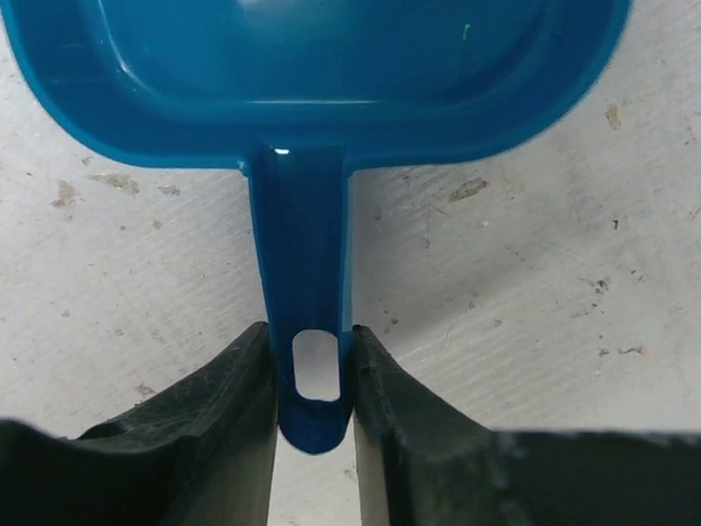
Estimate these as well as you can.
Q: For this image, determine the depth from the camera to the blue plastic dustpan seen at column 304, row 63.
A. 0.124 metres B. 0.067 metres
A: A
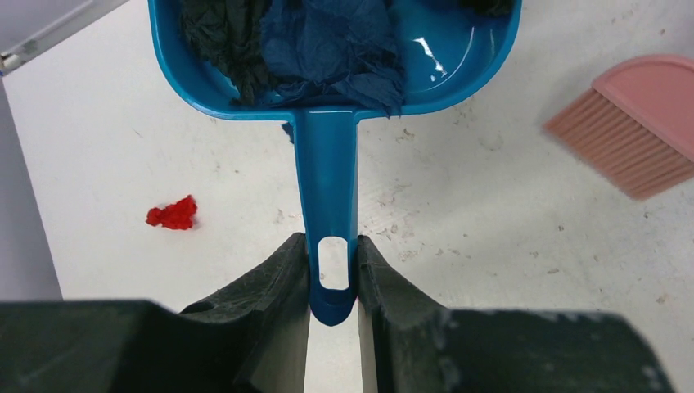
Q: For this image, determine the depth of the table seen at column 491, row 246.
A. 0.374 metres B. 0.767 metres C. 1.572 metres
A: A
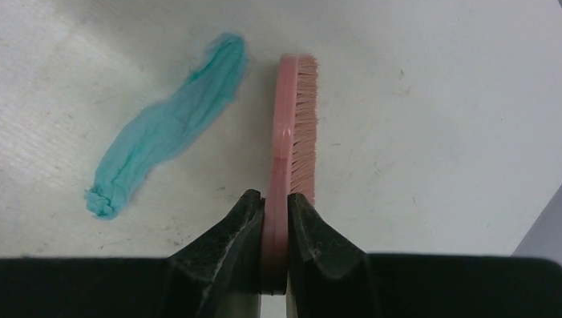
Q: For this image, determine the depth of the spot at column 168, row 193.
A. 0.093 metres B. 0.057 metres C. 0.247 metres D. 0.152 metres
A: C
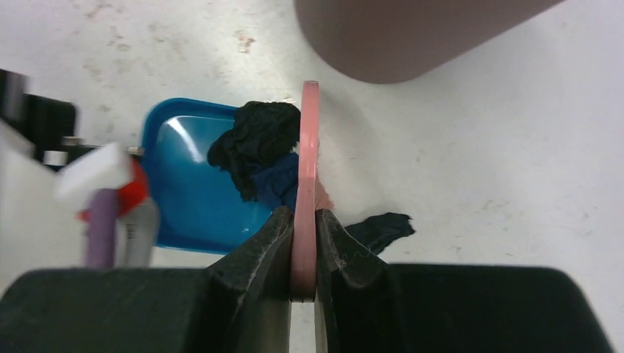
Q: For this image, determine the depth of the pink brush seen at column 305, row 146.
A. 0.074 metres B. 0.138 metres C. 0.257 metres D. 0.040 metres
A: B
